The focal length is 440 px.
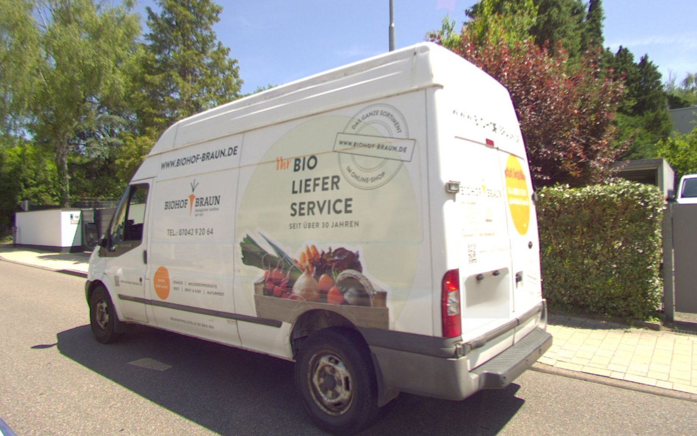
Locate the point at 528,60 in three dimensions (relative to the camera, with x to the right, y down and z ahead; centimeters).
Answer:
(96, -82, 233)

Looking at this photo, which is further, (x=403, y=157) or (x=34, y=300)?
(x=34, y=300)

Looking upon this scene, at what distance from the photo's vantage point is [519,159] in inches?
89.4

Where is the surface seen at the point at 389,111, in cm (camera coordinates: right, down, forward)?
(26, -66, 278)

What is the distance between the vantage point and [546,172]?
2152 millimetres

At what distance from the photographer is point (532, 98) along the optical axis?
2248 mm

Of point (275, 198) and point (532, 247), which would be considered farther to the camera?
point (275, 198)

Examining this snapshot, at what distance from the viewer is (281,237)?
3.25 meters

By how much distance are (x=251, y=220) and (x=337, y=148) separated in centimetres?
99

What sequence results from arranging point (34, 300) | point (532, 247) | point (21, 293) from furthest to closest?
point (21, 293) > point (34, 300) > point (532, 247)

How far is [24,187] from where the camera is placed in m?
26.9

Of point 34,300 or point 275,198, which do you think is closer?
point 275,198

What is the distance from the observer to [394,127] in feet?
9.00

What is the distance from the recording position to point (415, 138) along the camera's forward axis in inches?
105

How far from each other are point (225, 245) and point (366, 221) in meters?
1.46

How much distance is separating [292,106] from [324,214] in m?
0.92

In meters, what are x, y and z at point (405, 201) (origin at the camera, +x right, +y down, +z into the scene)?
(0.35, -0.10, 2.66)

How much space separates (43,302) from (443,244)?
8.33 m

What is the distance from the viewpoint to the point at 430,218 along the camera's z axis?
8.25 ft

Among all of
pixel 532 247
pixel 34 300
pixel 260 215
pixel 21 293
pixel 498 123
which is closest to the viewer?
pixel 532 247

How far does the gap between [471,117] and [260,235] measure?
1816 mm

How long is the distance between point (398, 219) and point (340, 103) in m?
0.98

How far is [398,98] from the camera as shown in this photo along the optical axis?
2759mm
